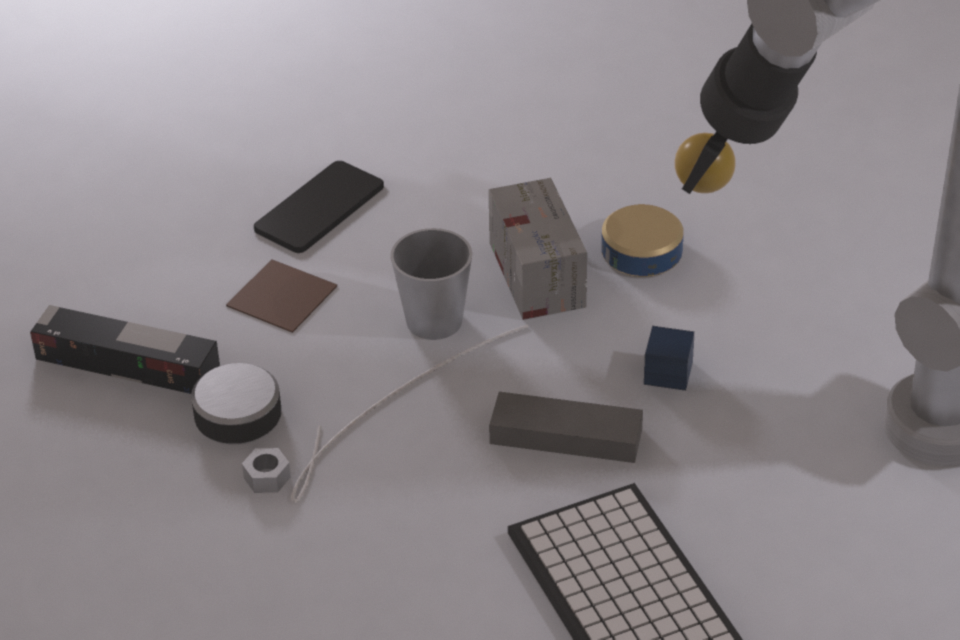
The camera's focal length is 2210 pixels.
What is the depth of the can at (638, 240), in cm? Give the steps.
True span ≈ 8.3 cm
Opposite edges: (602, 240), (682, 240)
Apparent span = 682 − 602 = 80 px
Distance from the camera = focal length × true span ÷ apparent span = 2210 × 8.3 ÷ 80 = 229.3 cm
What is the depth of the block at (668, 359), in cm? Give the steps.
True span ≈ 5.9 cm
Opposite edges: (664, 387), (673, 328)
Apparent span = √((673 − 664)² + (387 − 328)²) = 60 px
Distance from the camera = focal length × true span ÷ apparent span = 2210 × 5.9 ÷ 60 = 217.3 cm
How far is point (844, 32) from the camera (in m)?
2.620
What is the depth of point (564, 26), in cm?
264.0
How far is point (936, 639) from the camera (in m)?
1.931
